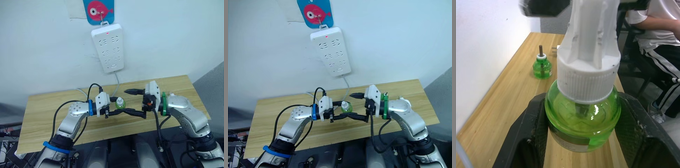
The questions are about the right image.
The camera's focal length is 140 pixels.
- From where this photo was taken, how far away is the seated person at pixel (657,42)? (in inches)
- Roughly 33.9 inches from the viewpoint.
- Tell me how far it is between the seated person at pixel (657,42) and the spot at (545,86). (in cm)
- About 87.1 centimetres, straight-line.
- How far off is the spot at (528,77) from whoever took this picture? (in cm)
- The camera is 32.7 centimetres from the spot at (528,77).
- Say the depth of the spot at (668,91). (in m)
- Approximately 0.841 metres.
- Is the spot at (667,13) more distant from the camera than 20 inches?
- yep
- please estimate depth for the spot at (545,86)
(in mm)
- Roughly 306 millimetres from the viewpoint.
